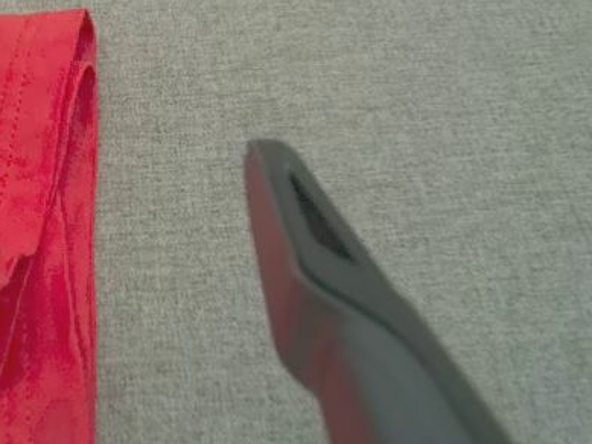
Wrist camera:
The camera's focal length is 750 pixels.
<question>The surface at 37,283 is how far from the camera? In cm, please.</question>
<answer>About 17 centimetres.</answer>
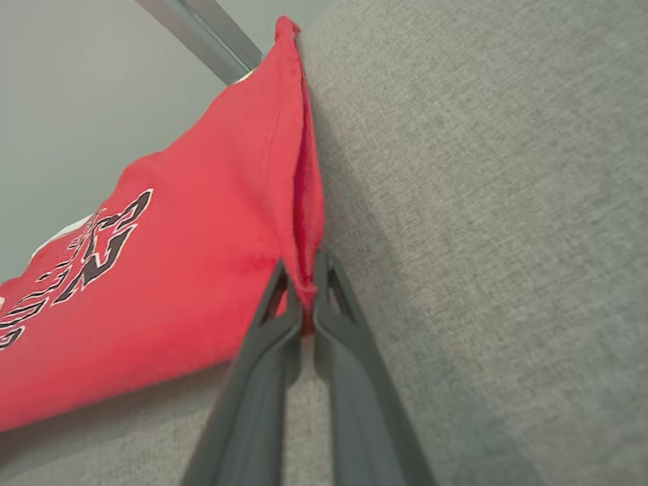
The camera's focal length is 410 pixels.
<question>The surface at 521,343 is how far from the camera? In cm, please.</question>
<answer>About 10 centimetres.</answer>
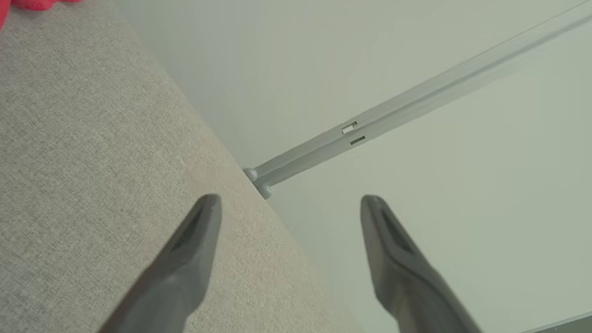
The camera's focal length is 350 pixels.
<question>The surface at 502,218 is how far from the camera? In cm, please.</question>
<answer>About 83 centimetres.</answer>
